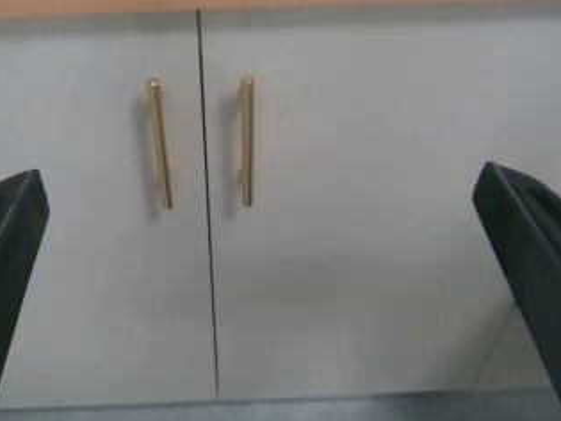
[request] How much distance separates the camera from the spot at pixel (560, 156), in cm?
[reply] 62.2 cm
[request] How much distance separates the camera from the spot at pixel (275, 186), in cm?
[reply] 59.6 cm
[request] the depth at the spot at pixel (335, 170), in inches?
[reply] 23.3 in
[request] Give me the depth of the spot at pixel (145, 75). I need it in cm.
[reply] 47.6 cm
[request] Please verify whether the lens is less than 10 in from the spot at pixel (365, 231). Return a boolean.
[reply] false
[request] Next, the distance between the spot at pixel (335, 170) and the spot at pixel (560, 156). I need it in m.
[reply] 0.233 m
